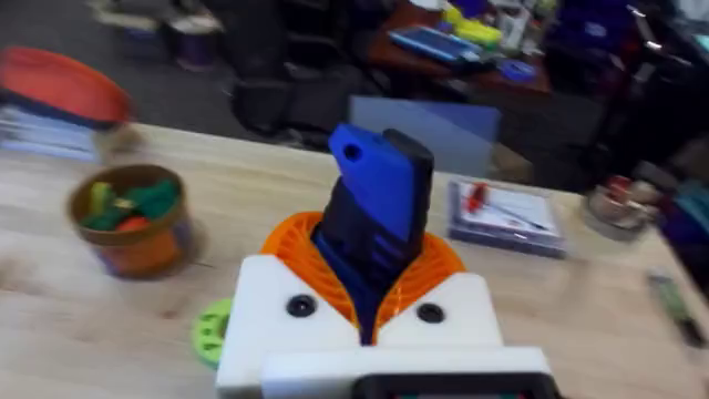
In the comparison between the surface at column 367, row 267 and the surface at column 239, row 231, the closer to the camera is the surface at column 367, row 267.
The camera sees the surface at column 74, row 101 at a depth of 69 cm.
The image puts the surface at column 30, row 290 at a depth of 52 cm.
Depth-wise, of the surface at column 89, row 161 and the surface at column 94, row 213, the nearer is the surface at column 94, row 213.
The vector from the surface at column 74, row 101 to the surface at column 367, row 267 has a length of 73 cm.
